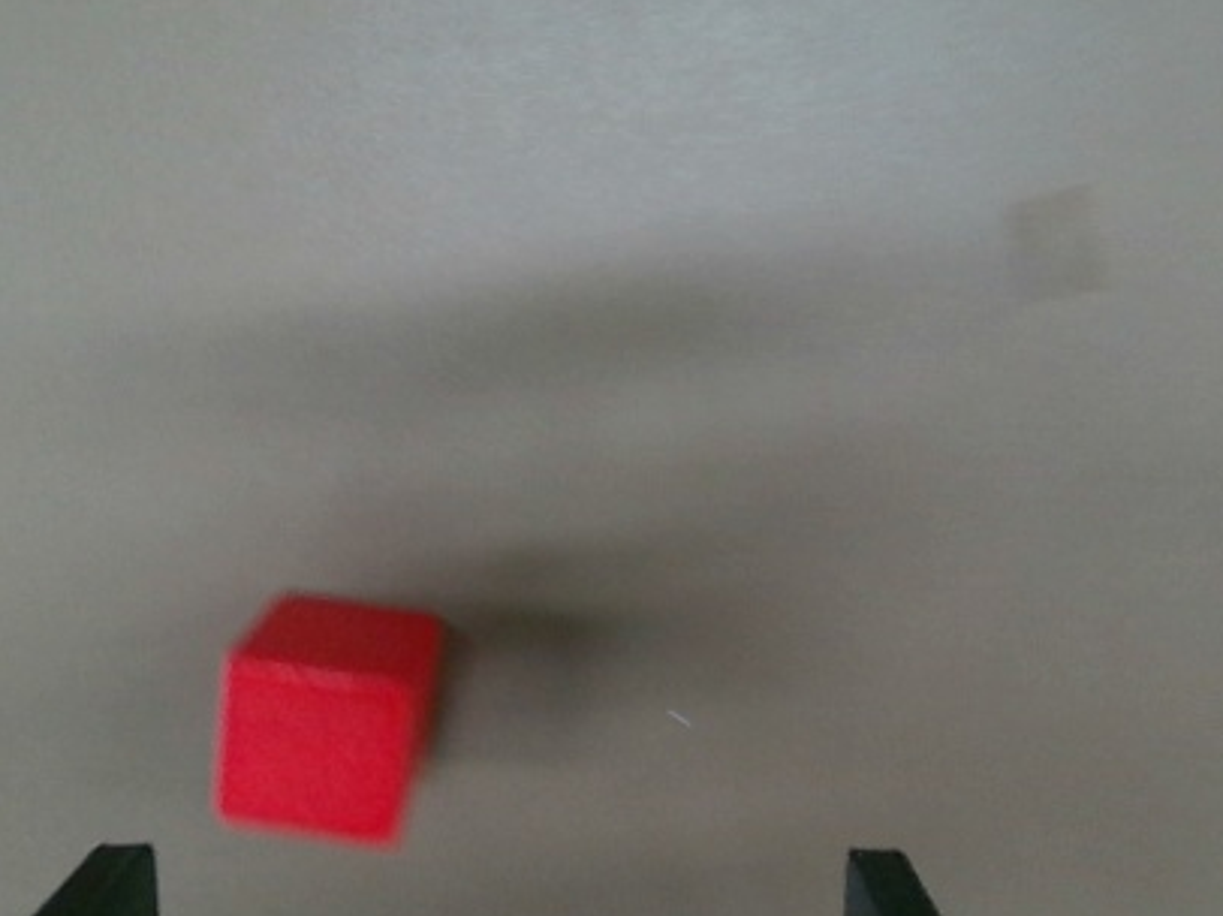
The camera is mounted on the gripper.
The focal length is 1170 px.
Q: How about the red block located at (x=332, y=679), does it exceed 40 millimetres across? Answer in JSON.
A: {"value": true}
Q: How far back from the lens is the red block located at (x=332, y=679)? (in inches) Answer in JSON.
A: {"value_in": 12.3}
